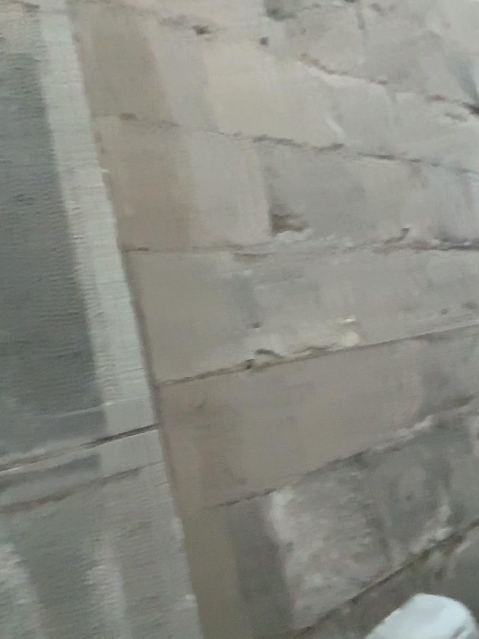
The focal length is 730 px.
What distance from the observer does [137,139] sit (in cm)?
166

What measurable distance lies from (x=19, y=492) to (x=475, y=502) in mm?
1633

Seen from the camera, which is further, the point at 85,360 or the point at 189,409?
the point at 189,409

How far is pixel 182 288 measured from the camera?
1.65 metres

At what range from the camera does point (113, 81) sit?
164cm

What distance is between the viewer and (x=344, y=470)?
1.92 meters

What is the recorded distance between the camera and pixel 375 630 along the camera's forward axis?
1.87m

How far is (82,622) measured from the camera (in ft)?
4.00

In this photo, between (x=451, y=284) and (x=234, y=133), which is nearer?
(x=234, y=133)

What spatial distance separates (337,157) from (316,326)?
0.57m

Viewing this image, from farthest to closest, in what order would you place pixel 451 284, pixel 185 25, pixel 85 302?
pixel 451 284 → pixel 185 25 → pixel 85 302

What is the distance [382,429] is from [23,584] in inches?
46.5

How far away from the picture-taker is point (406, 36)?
267 centimetres

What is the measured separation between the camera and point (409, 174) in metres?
2.48

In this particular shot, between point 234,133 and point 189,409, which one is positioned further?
point 234,133

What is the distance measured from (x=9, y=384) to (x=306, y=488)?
0.86 meters

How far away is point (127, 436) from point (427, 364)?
125 cm

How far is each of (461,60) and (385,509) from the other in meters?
1.92

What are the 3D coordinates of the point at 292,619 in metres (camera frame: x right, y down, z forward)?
(0.12, 0.70, 1.69)

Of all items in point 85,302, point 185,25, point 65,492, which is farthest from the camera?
point 185,25

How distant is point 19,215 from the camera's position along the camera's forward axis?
4.20 ft

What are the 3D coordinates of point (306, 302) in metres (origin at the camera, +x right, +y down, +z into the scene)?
(0.18, -0.05, 1.95)

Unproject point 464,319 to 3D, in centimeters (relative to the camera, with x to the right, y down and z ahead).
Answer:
(79, 0, 254)
